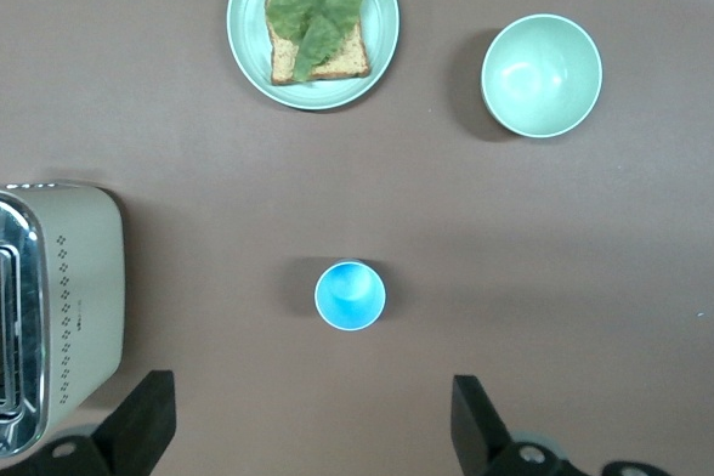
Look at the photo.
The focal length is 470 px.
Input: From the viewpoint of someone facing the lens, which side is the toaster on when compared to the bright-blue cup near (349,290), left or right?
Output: Right
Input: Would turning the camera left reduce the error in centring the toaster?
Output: Yes
